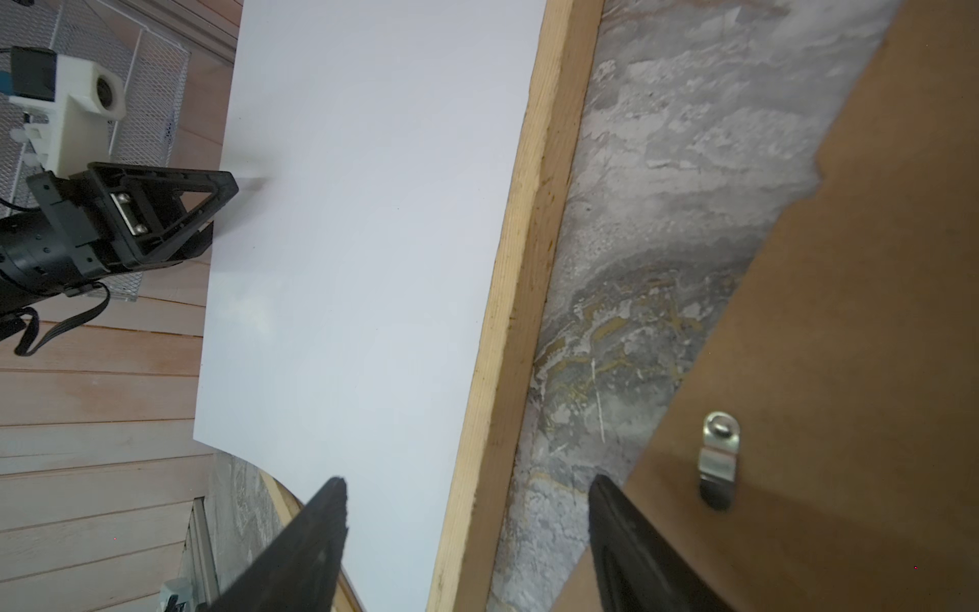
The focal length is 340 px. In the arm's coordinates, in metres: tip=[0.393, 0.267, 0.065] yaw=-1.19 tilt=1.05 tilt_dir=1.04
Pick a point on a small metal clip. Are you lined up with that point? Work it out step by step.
Small metal clip: at (718, 455)
Spot straight below the gripper: (560, 472)
Gap right in the image: about 0.051 m
Gap up in the image: about 0.010 m
Image right, in the arm's axes = (cos(yaw), sin(yaw)) = (cos(-1.19), sin(-1.19)) = (0.372, -0.928)
Image up, in the arm's axes = (-sin(yaw), cos(yaw)) = (0.928, 0.372)
Move = gap right * image right + gap up * image up = 0.051 * (0.372, -0.928) + 0.010 * (0.928, 0.372) = (0.028, -0.044) m
New position = tip + move = (0.393, 0.267) + (0.028, -0.044) = (0.421, 0.223) m
Distance to move = sqrt(0.028^2 + (-0.044)^2) = 0.052 m
Lined up (within 0.02 m)? 0.052 >= 0.02, so no
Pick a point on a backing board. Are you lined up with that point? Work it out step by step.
Backing board: at (848, 265)
Spot straight below the gripper: (560, 472)
Gap right in the image: about 0.085 m
Gap up in the image: about 0.052 m
Image right, in the arm's axes = (cos(yaw), sin(yaw)) = (cos(-1.19), sin(-1.19)) = (0.372, -0.928)
Image up, in the arm's axes = (-sin(yaw), cos(yaw)) = (0.928, 0.372)
Move = gap right * image right + gap up * image up = 0.085 * (0.372, -0.928) + 0.052 * (0.928, 0.372) = (0.080, -0.060) m
New position = tip + move = (0.393, 0.267) + (0.080, -0.060) = (0.473, 0.207) m
Distance to move = sqrt(0.080^2 + (-0.060)^2) = 0.100 m
Lined up (within 0.02 m)? 0.100 >= 0.02, so no
